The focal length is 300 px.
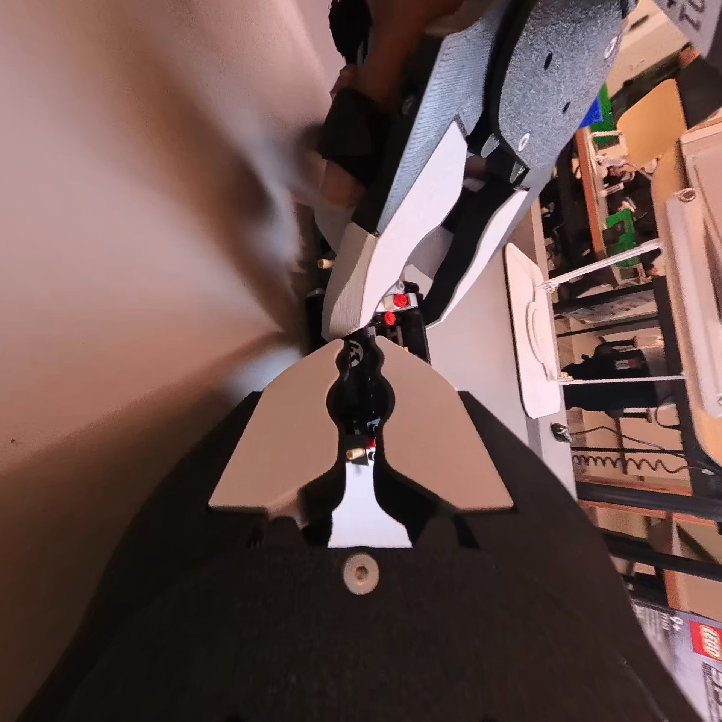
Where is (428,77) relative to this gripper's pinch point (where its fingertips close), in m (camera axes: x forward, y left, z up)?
(-0.066, -0.018, 0.066)

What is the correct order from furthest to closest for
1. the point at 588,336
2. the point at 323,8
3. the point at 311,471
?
the point at 588,336
the point at 323,8
the point at 311,471

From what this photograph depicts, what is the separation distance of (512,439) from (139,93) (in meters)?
0.175

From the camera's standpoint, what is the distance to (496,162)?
130mm

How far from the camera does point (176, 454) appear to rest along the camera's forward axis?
106 mm

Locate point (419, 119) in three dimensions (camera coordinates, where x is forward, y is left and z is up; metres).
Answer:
(0.084, -0.016, 0.068)

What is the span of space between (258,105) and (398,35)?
0.089 metres

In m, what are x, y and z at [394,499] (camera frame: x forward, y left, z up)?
(0.072, -0.008, -0.033)

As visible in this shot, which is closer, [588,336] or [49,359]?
[49,359]

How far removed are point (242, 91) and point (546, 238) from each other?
2879 millimetres

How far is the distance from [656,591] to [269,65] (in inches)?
79.24

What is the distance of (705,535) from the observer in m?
2.528

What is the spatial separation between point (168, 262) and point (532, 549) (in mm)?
138

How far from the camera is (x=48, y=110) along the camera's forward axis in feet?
0.309

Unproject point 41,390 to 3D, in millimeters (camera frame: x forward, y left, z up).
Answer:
(85, 90, -8)

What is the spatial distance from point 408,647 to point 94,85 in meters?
0.176

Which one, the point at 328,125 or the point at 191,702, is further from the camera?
the point at 328,125

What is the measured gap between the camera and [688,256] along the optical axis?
0.909 feet

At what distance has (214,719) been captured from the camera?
37 mm

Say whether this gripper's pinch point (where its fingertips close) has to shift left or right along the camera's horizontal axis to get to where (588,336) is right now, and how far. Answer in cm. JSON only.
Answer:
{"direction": "right", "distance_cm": 284.7}

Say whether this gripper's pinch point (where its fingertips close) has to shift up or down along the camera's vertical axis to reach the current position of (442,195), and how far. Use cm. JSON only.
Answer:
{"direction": "up", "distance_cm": 5.2}

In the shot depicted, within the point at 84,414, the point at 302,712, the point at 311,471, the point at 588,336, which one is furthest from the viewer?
the point at 588,336

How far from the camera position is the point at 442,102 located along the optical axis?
8.6 centimetres

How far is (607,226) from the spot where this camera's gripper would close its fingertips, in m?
2.146

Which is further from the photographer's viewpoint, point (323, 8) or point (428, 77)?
point (323, 8)

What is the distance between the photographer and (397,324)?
0.175 meters

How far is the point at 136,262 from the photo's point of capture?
106mm
